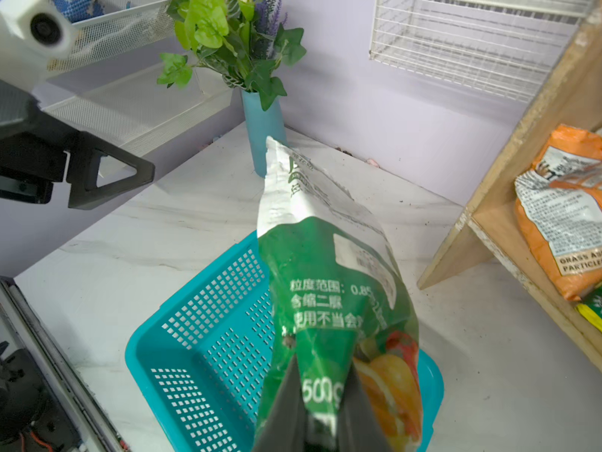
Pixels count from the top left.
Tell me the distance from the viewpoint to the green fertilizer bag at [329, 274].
Around 9.5 cm.
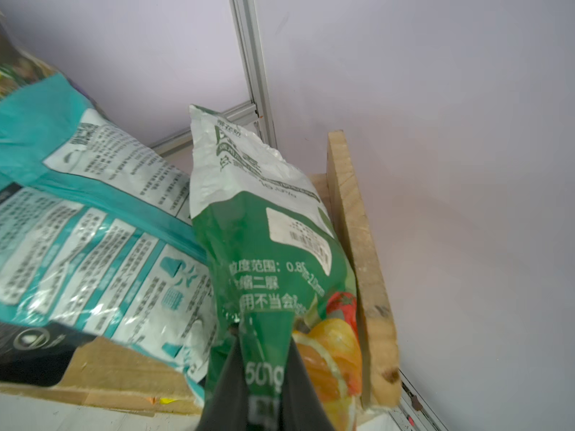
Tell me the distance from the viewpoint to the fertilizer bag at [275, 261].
Around 9.7 cm.
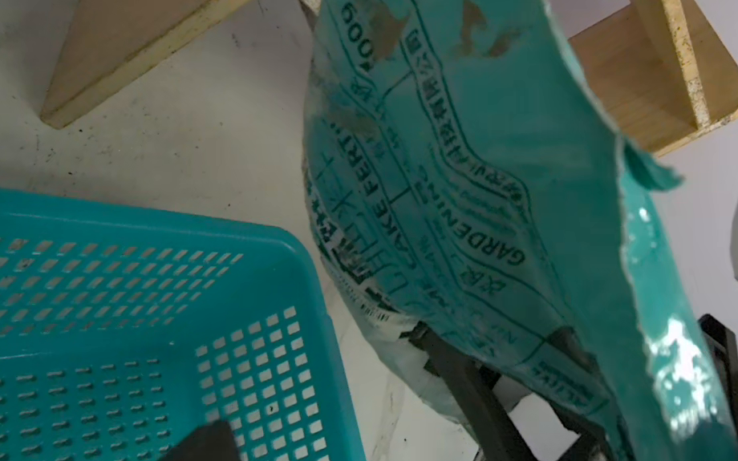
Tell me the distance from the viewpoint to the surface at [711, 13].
Around 59.8 cm.
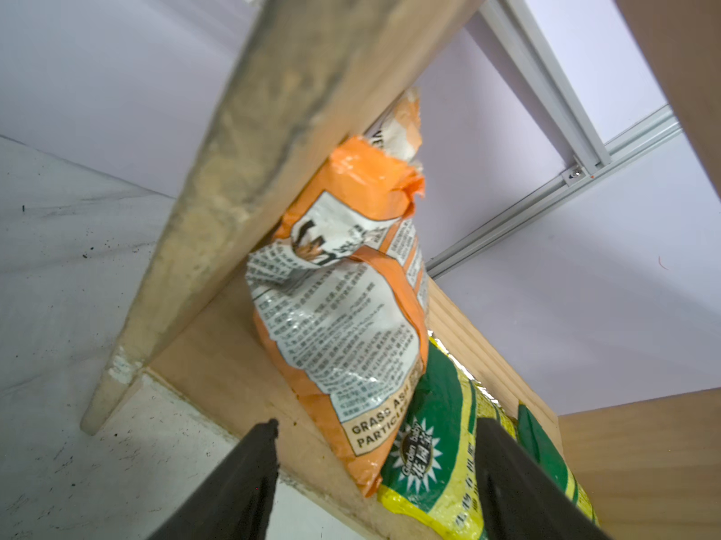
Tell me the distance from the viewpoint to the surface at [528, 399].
Around 33.0 cm.
